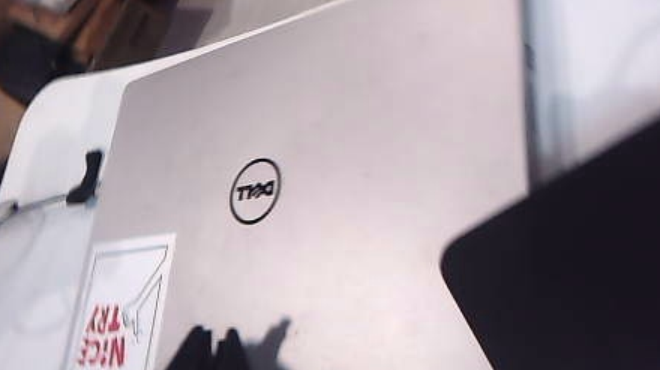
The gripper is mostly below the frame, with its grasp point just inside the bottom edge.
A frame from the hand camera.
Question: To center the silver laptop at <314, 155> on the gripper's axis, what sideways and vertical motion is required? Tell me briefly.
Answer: It's 2.2 cm right and 14.8 cm down.

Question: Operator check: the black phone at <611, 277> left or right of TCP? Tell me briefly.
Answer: For the black phone at <611, 277>, it's right.

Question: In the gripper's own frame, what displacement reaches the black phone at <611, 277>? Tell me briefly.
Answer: Go 12.7 cm right, 10.8 cm down and 11.9 cm forward.

